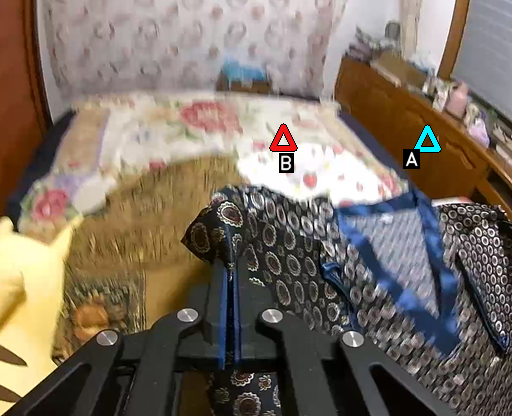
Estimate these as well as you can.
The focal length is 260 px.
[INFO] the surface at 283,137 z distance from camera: 38.0 in.
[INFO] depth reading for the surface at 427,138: 48.9 in.
